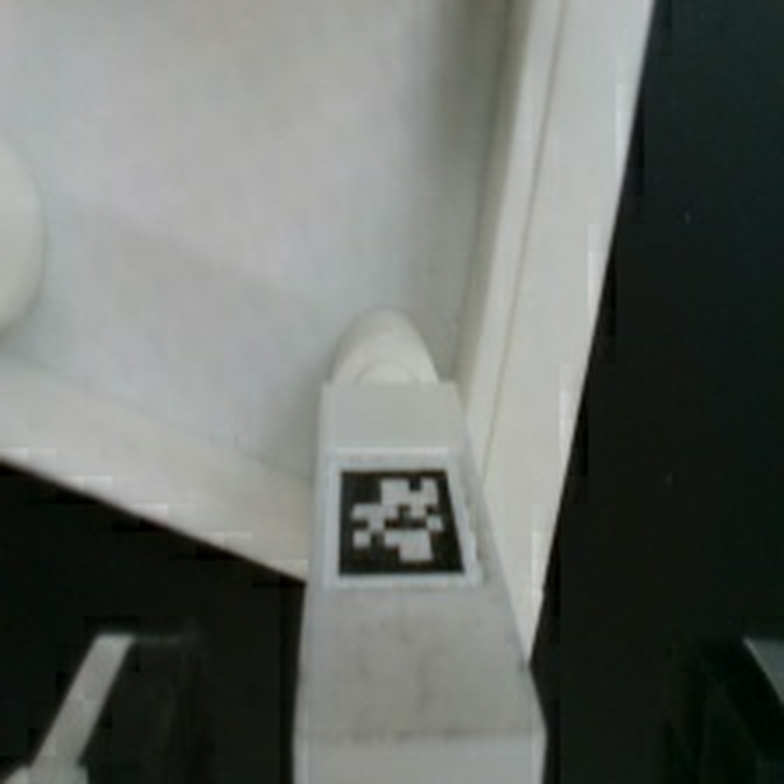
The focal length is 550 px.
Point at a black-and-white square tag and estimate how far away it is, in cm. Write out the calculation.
Position in the image: (393, 523)
Opposite edges: (341, 523), (453, 523)
Size in the image = 453 - 341 = 112 px
Physical size ≈ 1.9 cm
Depth = focal length × physical size / size in the image = 550 × 1.9 / 112 = 9.3 cm
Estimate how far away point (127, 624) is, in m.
0.173
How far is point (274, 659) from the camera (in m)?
0.178
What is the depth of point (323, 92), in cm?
15.3
